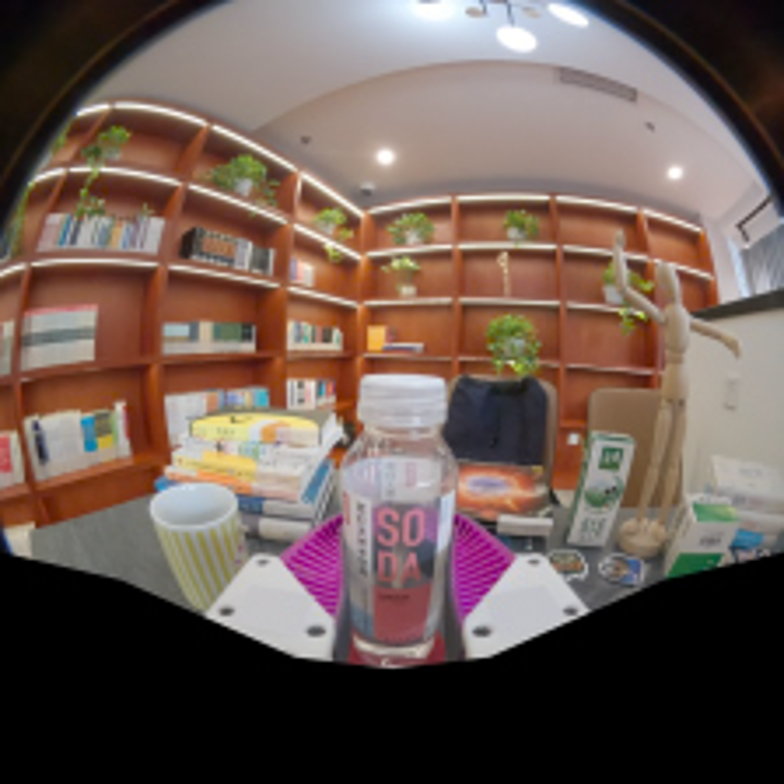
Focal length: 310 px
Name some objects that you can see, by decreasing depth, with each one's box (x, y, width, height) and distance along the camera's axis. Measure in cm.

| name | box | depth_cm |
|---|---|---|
| wooden bookshelf | [0, 102, 718, 423] | 250.0 |
| green potted plant | [382, 256, 38, 42] | 228.6 |
| green potted plant | [388, 214, 46, 31] | 218.1 |
| green potted plant | [486, 315, 56, 63] | 194.5 |
| green potted plant | [504, 210, 35, 32] | 187.0 |
| green potted plant | [602, 259, 52, 77] | 166.9 |
| green potted plant | [206, 154, 74, 49] | 120.7 |
| book | [189, 410, 147, 38] | 39.3 |
| book | [455, 462, 95, 60] | 34.7 |
| book | [154, 458, 182, 64] | 31.5 |
| green white box | [567, 430, 67, 116] | 26.2 |
| striped cup | [150, 483, 98, 129] | 15.9 |

